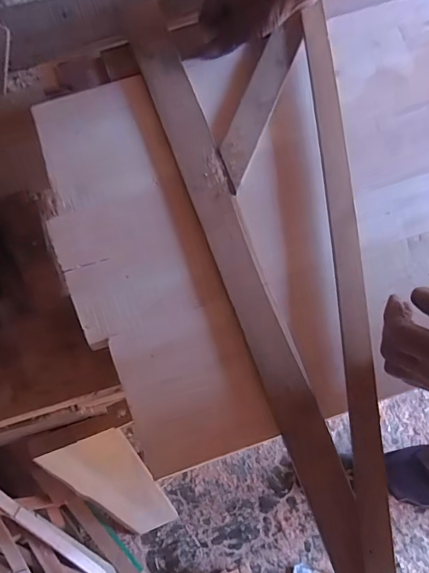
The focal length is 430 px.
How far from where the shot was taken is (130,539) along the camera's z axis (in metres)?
0.958

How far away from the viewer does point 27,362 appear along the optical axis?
506 mm

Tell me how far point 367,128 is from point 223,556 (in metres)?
0.940

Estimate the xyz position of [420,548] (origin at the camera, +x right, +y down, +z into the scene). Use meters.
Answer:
(0.512, 0.660, 0.944)

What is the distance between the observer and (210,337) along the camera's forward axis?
44.8 cm

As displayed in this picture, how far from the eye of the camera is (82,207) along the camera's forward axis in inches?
20.40

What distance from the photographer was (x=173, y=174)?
53.7 cm

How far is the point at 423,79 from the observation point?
60.3 centimetres

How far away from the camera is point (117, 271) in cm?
48.8

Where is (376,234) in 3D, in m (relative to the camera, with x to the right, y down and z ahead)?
(0.177, -0.040, 0.506)

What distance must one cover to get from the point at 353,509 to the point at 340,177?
14.13 inches

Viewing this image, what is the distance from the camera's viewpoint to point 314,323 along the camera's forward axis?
45.2 cm

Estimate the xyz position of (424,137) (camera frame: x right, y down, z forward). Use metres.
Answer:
(0.241, -0.150, 0.562)

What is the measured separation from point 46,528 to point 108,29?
3.036ft

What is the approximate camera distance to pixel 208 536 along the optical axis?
0.975m

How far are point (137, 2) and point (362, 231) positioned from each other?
60.6 cm

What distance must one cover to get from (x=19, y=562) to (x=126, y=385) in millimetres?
766
